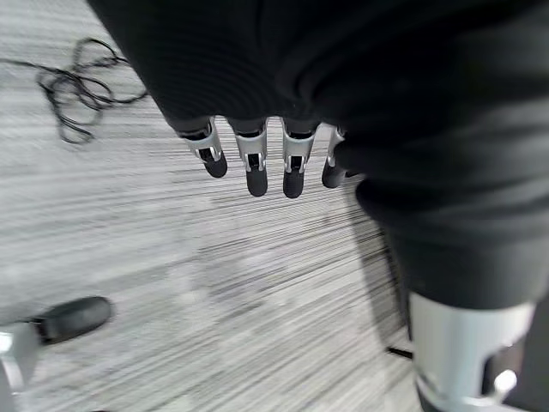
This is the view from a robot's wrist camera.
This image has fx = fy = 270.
Find the depth of point (245, 339). Give it in meters. Digits only.
Answer:
0.675
Which is nearest the camera out of point (99, 216) and point (208, 312)?
Answer:
point (99, 216)
Find the distance between point (455, 360) and point (208, 312). Give it in meters. Digits only.
Answer:
0.618
